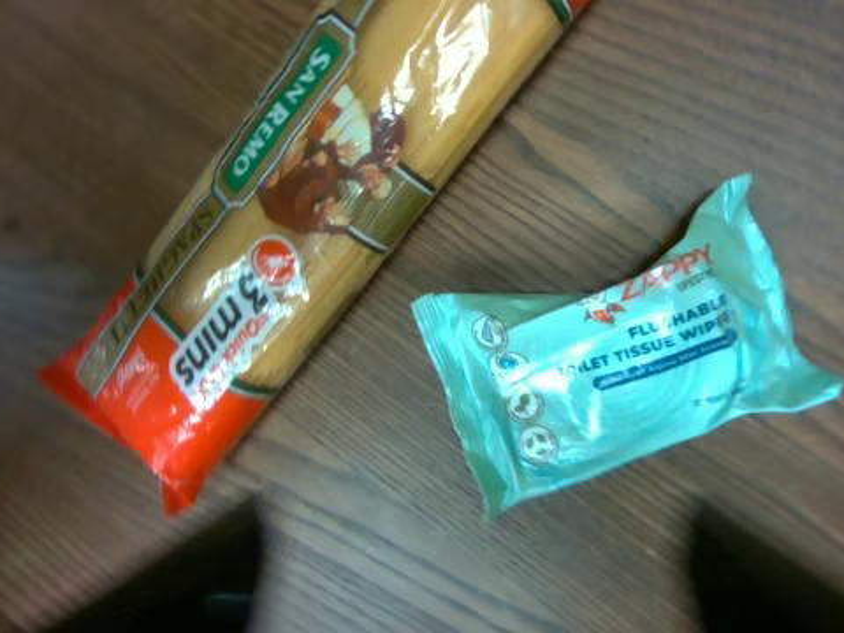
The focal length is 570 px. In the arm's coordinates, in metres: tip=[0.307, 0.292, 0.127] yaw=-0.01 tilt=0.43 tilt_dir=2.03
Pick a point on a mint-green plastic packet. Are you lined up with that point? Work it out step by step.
Mint-green plastic packet: pixel (589, 378)
Where the gripper would land: (534, 400)
Gap right in the picture ≈ 0.018 m
Gap up in the picture ≈ 0.008 m
Picture right, in the arm's axes = (cos(yaw), sin(yaw)) = (cos(-0.01), sin(-0.01)) = (1.000, -0.010)
Picture up, in the arm's axes = (-sin(yaw), cos(yaw)) = (0.010, 1.000)
Move = gap right × picture right + gap up × picture up = 0.018 × (1.000, -0.010) + 0.008 × (0.010, 1.000) = (0.018, 0.008) m
Target = tip + move = (0.307, 0.292) + (0.018, 0.008) = (0.325, 0.300) m
Length of the move = √(0.018² + 0.008²) = 0.01970 m
Lined up (within 0.02 m)? 0.01970 < 0.02, so yes
